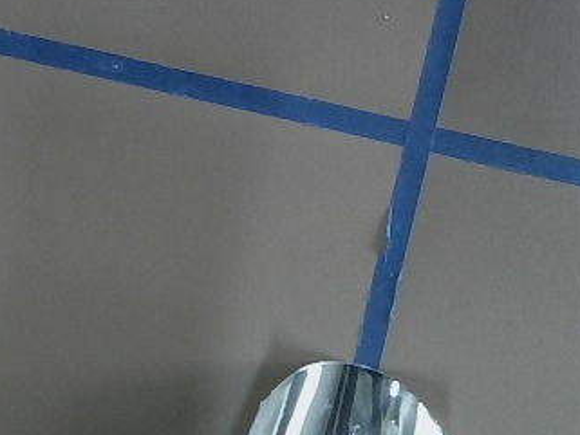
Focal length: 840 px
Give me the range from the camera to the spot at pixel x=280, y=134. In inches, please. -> About 12.4 inches.
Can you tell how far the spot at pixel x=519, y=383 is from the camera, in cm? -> About 32.4 centimetres.
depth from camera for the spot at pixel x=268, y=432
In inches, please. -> About 12.2 inches.
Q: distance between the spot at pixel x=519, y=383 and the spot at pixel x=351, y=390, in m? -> About 0.065 metres.
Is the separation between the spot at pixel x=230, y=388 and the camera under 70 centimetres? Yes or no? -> Yes.
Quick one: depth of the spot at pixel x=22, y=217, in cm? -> About 31.9 centimetres.
